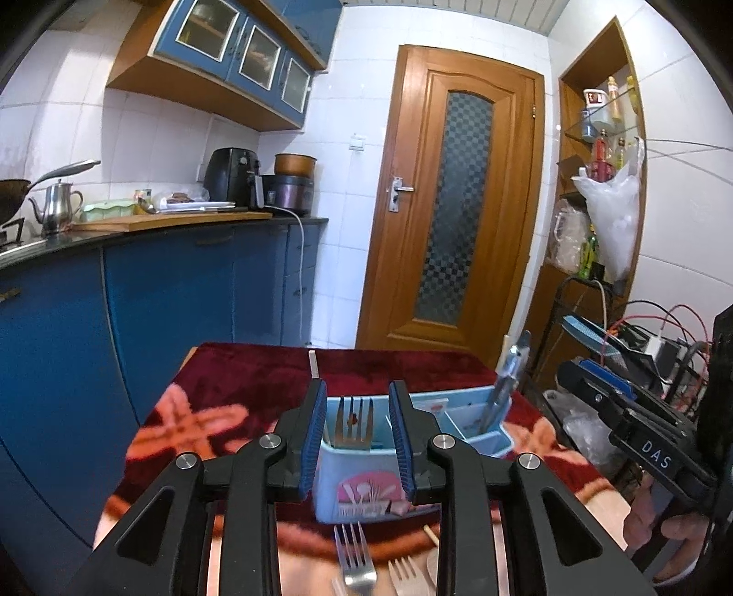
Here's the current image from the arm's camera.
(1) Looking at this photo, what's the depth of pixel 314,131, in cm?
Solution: 136.4cm
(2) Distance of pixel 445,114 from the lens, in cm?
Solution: 113.3cm
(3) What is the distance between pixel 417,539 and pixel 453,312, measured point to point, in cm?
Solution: 139.1cm
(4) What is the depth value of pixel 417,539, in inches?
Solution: 7.5in
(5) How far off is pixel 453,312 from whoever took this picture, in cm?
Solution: 148.7cm
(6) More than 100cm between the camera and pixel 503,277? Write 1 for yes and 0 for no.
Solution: 1
